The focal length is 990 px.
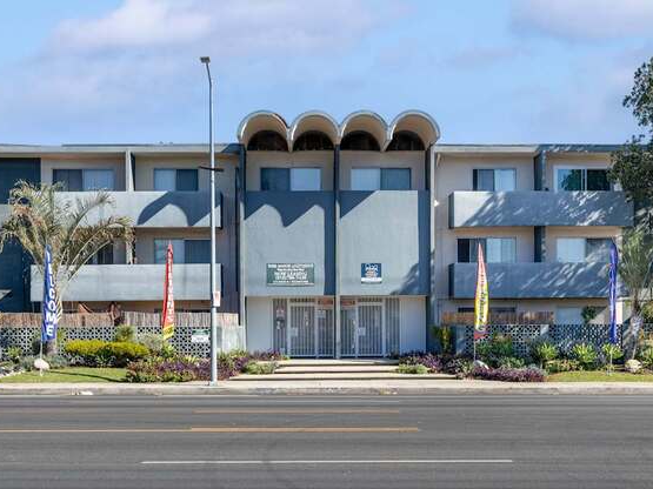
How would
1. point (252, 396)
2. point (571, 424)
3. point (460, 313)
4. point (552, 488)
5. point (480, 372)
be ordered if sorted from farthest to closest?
point (460, 313) → point (480, 372) → point (252, 396) → point (571, 424) → point (552, 488)

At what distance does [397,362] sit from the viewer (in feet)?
118

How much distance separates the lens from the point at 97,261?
38349 mm

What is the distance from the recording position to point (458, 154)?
3835 cm

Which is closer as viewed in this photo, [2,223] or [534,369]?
[534,369]

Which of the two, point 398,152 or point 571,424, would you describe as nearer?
point 571,424

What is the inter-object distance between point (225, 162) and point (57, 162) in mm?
6433

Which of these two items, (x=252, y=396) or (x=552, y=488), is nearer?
(x=552, y=488)

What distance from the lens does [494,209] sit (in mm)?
37536

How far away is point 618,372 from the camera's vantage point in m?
32.1

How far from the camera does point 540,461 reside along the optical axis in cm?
1290

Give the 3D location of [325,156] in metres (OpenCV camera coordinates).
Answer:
(-0.05, -3.40, 38.56)

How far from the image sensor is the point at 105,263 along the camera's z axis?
38223mm

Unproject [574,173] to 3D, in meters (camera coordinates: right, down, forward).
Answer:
(9.68, -2.77, 38.74)

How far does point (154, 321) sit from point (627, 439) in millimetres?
21874

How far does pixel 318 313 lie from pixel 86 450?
2501 cm

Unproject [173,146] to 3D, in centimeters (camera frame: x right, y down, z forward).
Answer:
(-575, -369, 3743)

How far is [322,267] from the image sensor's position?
37438 mm

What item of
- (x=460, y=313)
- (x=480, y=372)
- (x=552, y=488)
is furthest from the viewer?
(x=460, y=313)

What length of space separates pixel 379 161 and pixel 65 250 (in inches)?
491

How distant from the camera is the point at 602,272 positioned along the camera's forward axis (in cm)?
3727

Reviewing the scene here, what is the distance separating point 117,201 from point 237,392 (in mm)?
12442

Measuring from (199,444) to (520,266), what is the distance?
969 inches
